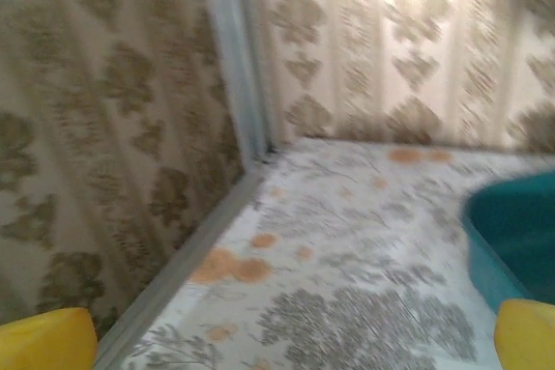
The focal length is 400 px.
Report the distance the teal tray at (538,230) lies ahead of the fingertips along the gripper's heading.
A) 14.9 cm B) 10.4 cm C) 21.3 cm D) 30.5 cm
C
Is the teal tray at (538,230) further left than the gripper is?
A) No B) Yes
A
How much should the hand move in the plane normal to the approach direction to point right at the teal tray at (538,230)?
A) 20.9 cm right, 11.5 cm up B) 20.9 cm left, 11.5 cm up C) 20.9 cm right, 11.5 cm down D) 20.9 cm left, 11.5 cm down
C
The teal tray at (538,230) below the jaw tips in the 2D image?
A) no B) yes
A
